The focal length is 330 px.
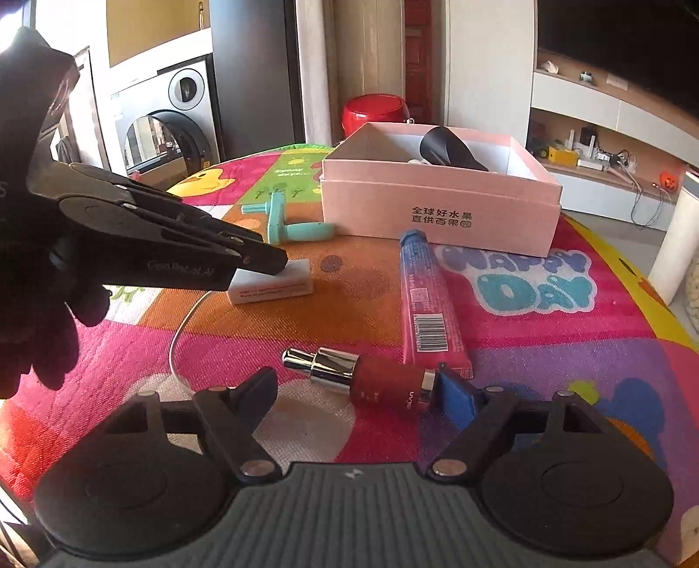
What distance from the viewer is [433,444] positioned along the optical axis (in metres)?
0.133

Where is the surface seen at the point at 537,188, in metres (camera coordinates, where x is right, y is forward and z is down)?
(0.140, 0.212, -0.082)

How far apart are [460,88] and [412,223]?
1445 millimetres

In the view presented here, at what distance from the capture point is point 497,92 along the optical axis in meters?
1.232

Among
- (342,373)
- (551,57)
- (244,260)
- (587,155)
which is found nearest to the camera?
(342,373)

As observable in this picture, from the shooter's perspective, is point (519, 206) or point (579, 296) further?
point (519, 206)

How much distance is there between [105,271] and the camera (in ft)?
0.296

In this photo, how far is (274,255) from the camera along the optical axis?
191 mm

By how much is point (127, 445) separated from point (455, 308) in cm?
19.2

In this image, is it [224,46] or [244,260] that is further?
[224,46]

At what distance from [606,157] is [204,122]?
224.3cm

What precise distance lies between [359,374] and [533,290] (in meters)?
0.151

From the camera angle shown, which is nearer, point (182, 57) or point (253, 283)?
point (253, 283)

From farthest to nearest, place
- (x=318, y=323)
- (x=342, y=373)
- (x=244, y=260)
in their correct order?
(x=318, y=323) → (x=244, y=260) → (x=342, y=373)

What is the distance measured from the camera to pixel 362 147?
35.3cm

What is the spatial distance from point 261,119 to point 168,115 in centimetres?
41.3

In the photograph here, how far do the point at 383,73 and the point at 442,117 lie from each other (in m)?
0.392

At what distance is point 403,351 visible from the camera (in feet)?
0.581

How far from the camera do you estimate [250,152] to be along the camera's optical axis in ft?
3.858

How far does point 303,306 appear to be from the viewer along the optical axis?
0.686 feet

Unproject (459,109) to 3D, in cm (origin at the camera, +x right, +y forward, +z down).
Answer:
(51.2, 133.6, -89.7)

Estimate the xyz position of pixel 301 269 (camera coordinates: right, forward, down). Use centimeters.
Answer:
(-3.5, 21.4, -1.7)

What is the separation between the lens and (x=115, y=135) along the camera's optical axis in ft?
3.770
